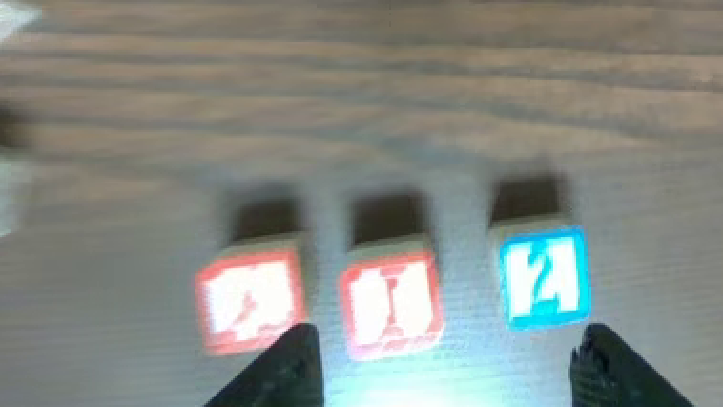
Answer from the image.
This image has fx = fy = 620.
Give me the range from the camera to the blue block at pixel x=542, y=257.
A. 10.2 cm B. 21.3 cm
B
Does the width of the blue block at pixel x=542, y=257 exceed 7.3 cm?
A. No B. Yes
A
